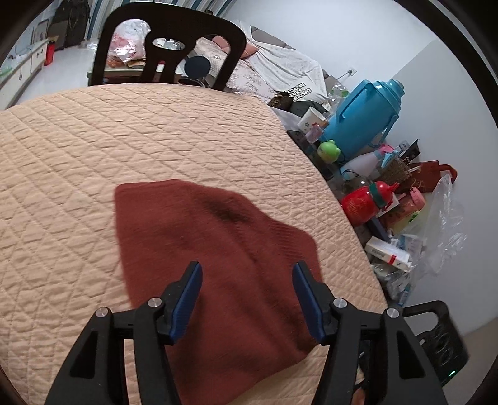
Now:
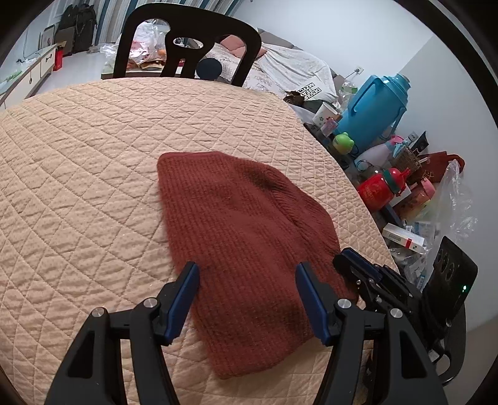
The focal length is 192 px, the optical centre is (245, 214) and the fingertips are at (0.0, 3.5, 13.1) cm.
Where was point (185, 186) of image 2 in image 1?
[137, 226]
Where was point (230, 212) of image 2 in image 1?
[182, 254]
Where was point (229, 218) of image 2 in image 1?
[180, 261]
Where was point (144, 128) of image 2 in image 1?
[108, 149]
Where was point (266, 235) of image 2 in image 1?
[220, 277]
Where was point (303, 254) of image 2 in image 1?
[263, 296]
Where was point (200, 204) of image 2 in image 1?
[152, 247]
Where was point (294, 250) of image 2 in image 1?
[251, 292]
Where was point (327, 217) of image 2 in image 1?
[303, 240]
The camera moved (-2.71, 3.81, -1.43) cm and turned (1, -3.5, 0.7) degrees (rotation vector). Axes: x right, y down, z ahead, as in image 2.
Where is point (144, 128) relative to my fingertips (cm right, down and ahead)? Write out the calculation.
In image 1: (108, 149)
Lens distortion: significant, but it mostly cancels in the depth
With the camera's turn undone = (108, 149) rotated by (-1, 3.5, -0.7) degrees = (125, 157)
Shift in y = 157 - 128 = 29 px
Pixels from centre = 157 - 214 = -57 px
Depth = (focal length * move down - pixels from centre * move ahead) / shift = (192 * 3.81 - (-57) * (-1.43)) / 29 = (731.52 - 81.51) / 29 = 650.01 / 29 = 22.4 cm
Right of the camera ≈ -14.3 cm
Down from the camera ≈ -12.1 cm
Offset = (right, down, depth) - fingertips = (-14.3, -12.1, 22.4) - (0.0, 3.5, 13.1) = (-14.3, -15.6, 9.3) cm
Between the fingers? no
